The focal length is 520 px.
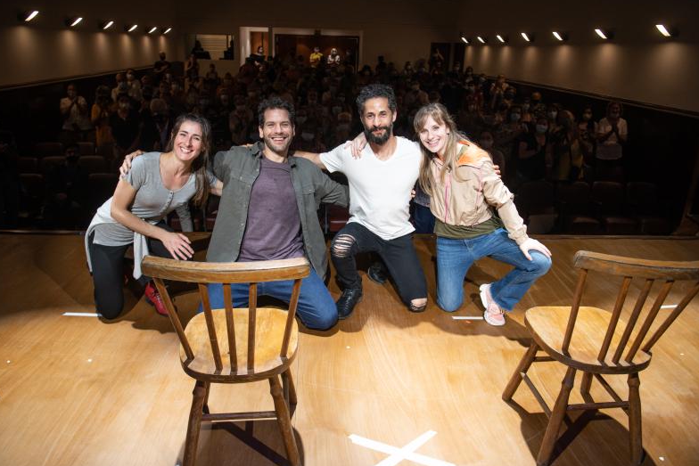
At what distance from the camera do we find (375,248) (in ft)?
9.38

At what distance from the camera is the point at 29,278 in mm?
3043

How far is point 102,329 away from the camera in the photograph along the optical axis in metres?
2.58

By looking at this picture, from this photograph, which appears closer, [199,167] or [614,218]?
[199,167]

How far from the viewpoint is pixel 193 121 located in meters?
2.43

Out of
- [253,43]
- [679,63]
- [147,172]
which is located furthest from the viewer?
[253,43]

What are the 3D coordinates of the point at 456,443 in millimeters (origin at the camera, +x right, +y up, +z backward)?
(393, -775, -1922)

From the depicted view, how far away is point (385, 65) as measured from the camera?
41.8ft

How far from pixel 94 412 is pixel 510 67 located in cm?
1176

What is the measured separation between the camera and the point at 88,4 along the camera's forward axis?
387 inches

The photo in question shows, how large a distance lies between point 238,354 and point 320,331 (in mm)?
930

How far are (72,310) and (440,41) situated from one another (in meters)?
14.1

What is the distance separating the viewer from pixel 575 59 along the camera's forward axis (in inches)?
352

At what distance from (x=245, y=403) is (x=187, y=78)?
915 centimetres

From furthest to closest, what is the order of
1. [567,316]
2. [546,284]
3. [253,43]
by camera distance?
[253,43] → [546,284] → [567,316]

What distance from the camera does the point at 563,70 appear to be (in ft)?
31.0

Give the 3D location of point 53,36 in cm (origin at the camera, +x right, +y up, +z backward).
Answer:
(-488, 326, -870)

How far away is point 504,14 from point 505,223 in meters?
10.9

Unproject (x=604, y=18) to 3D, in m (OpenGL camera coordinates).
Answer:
(3.88, 3.27, -7.93)

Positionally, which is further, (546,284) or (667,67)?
(667,67)

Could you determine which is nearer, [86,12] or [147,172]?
[147,172]

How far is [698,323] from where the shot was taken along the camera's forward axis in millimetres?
2777

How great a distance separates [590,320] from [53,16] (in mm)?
9617
